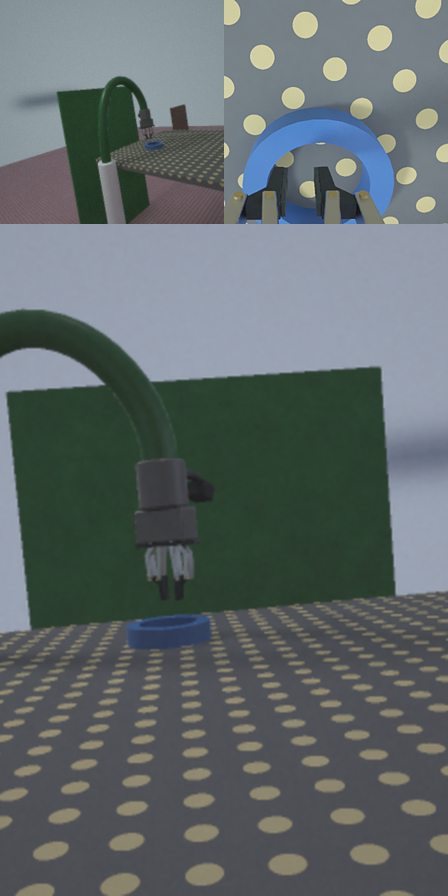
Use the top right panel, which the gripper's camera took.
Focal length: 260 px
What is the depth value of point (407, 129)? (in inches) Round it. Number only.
8
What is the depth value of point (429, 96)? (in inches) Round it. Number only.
8
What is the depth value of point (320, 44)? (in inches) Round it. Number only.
7
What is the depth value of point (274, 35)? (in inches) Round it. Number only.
7
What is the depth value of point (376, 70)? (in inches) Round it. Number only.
7
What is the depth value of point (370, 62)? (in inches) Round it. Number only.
7
